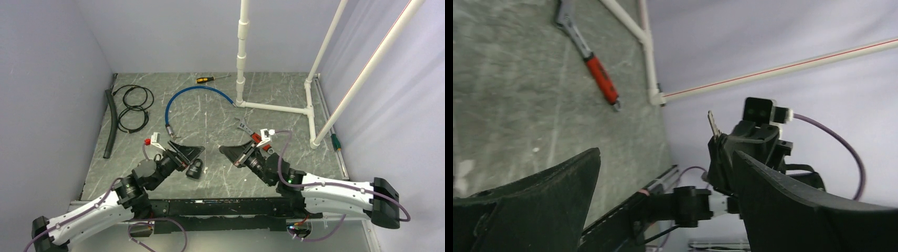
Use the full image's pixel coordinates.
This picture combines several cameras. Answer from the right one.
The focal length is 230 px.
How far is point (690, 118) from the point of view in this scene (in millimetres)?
810

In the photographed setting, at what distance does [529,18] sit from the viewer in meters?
0.316

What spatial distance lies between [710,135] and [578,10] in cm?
54.3

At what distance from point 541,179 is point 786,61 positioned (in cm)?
78.1

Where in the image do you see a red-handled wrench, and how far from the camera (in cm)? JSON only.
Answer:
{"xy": [592, 63], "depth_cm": 42.1}

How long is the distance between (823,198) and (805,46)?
0.772 m

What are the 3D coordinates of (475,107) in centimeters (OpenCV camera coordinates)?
(-20.8, -2.0, 23.3)

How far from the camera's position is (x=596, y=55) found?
1.511 feet

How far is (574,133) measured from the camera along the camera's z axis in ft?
1.193

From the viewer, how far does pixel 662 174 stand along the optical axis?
0.693 m

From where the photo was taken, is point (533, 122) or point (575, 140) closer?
point (533, 122)

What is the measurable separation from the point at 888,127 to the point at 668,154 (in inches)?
27.29

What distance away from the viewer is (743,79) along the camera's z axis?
1.956 feet

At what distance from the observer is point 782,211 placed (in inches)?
3.15

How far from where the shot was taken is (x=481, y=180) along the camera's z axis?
0.747 feet

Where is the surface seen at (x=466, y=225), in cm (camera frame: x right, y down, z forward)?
(-5.0, 2.4, 5.4)

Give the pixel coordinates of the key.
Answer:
[712,122]

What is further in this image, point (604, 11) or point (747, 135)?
point (604, 11)

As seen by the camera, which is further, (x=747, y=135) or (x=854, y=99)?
(x=854, y=99)
